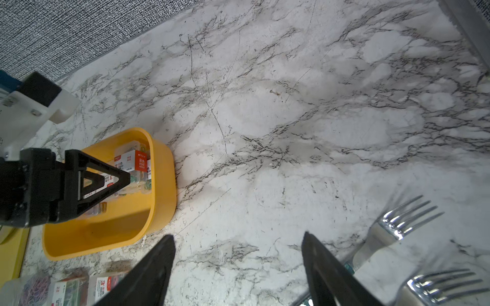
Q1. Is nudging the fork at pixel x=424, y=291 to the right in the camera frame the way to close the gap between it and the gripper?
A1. no

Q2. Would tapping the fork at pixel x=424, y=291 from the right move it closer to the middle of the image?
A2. yes

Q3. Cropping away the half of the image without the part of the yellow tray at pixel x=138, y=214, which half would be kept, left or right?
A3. left

